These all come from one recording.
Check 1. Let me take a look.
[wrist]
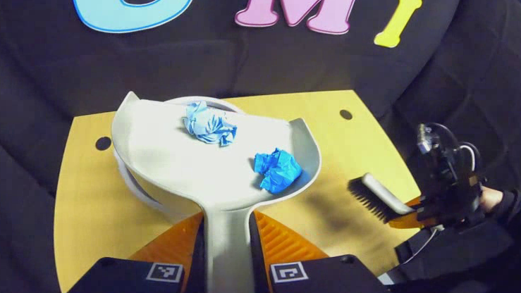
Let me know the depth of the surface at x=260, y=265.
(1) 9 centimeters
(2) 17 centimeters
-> (1)
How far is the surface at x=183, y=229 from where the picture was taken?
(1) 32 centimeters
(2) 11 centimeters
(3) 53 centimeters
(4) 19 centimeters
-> (2)
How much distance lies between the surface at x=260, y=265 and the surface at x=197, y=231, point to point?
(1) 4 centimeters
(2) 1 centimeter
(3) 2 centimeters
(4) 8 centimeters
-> (1)
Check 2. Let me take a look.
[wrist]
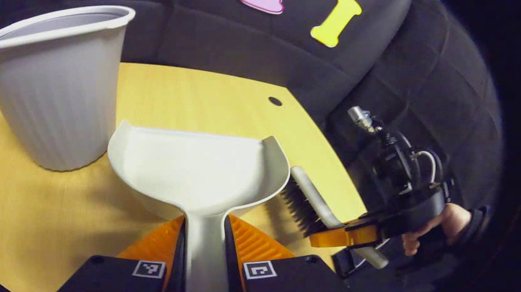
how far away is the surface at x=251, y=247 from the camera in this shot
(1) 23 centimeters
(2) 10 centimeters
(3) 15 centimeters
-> (2)
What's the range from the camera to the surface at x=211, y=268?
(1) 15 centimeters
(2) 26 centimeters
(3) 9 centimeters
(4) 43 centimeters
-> (3)
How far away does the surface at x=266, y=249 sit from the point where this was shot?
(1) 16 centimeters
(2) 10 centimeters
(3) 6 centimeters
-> (2)
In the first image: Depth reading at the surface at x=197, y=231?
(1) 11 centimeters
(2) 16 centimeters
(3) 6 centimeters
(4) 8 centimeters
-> (1)
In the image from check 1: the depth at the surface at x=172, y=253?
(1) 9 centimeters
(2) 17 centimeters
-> (1)
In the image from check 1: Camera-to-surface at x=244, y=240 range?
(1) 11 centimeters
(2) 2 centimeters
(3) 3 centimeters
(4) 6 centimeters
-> (1)
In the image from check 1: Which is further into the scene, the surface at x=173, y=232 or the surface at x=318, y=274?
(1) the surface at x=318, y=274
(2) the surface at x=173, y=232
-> (2)
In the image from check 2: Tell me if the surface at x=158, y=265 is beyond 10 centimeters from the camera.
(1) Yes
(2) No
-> (2)
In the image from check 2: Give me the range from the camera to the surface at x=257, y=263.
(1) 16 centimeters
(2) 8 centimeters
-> (2)
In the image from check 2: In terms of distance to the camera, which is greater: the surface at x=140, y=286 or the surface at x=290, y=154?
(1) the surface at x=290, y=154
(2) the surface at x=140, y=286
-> (1)
